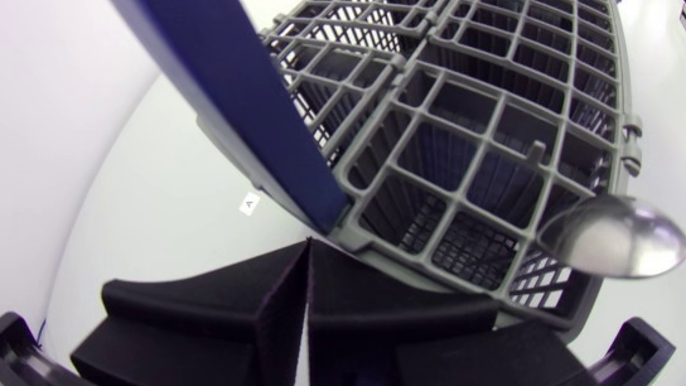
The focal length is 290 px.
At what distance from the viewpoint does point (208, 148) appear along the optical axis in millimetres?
280

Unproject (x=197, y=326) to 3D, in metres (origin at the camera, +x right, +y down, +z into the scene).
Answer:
(-0.023, 0.022, 0.038)

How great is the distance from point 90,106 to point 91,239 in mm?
227

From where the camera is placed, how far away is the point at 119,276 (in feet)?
0.836

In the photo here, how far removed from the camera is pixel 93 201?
340 mm

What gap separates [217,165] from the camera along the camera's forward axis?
0.264 meters

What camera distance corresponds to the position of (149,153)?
1.056 ft

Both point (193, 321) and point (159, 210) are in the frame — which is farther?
point (159, 210)

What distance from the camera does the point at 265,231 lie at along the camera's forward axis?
21.8 cm

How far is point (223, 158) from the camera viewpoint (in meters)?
0.265

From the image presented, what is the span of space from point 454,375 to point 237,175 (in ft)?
0.809

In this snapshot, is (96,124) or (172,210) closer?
(172,210)

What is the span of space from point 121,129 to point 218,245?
38.4 centimetres

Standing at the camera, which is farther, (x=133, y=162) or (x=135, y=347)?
(x=133, y=162)

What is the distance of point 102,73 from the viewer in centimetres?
32.8

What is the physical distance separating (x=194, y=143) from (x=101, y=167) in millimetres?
267

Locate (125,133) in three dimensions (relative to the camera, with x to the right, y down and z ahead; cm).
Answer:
(-37.3, -9.6, 38.0)
